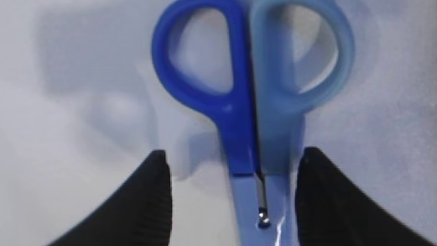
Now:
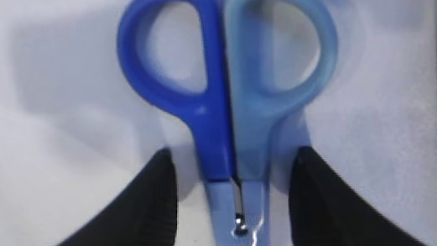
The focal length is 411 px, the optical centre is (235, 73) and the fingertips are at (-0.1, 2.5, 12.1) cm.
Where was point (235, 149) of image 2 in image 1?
[258, 146]
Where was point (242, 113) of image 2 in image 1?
[265, 112]
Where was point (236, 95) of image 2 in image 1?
[260, 95]
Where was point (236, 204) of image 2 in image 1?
[259, 198]
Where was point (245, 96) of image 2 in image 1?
[267, 95]
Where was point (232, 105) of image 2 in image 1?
[256, 104]
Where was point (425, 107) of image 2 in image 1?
[435, 105]
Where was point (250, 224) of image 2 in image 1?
[273, 218]
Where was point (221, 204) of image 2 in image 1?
[245, 198]
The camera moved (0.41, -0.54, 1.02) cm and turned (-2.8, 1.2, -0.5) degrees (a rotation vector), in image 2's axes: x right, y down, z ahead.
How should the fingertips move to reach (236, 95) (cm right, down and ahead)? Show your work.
Match in image 1: (260, 95)
Lens distortion: small
Corrected for the turn = (260, 95) rotated by (2.8, -1.2, 0.5) degrees = (251, 75)
Parallax in y = 75 - 95 = -20 px
Pixels from centre = 75 - 73 = 2 px
Depth = (focal length · move down - pixels from centre · move ahead) / parallax = (411 · (-0.54) - 2 · 1.02) / (-20) = (-221.94 - 2.04) / (-20) = -223.98 / (-20) = 11.2 cm
Right of the camera = (x - centre x) · depth / focal length = (236 - 235) · 11.2 / 411 = 0.0 cm
Down from the camera = (y - centre y) · depth / focal length = (95 - 73) · 11.2 / 411 = 0.6 cm
From the fingertips = (right, down, depth) - fingertips = (0.0, 0.6, 11.2) - (-0.1, 2.5, 12.1) = (0.1, -1.9, -0.9) cm
Between the fingers? no
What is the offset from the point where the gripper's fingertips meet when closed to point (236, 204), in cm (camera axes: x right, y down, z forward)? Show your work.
Match in image 1: (259, 198)
Lens distortion: small
Corrected for the turn = (259, 198) rotated by (2.8, -1.2, 0.5) degrees = (249, 176)
Parallax in y = 176 - 204 = -28 px
Pixels from centre = 176 - 73 = 103 px
Depth = (focal length · move down - pixels from centre · move ahead) / parallax = (411 · (-0.54) - 103 · 1.02) / (-28) = (-221.94 - 105.06) / (-28) = -327 / (-28) = 11.7 cm
Right of the camera = (x - centre x) · depth / focal length = (236 - 235) · 11.7 / 411 = 0.0 cm
Down from the camera = (y - centre y) · depth / focal length = (204 - 73) · 11.7 / 411 = 3.7 cm
From the fingertips = (right, down, depth) - fingertips = (0.0, 3.7, 11.7) - (-0.1, 2.5, 12.1) = (0.1, 1.2, -0.4) cm
Between the fingers? yes
